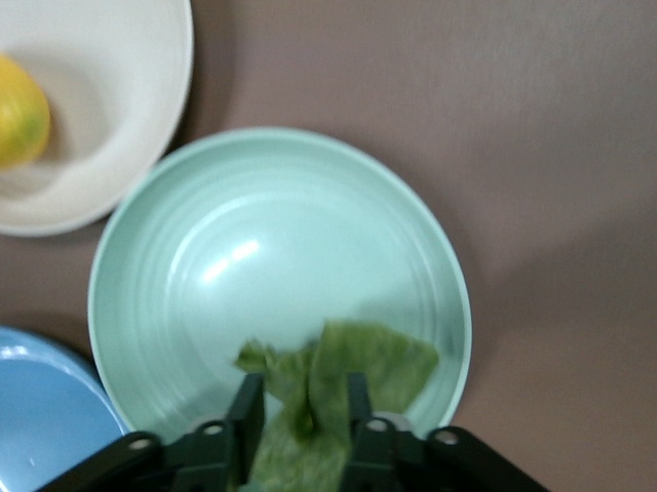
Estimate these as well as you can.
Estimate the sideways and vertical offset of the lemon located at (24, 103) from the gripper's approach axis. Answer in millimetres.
Move 129 mm to the left and 123 mm up.
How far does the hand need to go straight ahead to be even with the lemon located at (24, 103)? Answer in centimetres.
Around 3.1 cm forward.
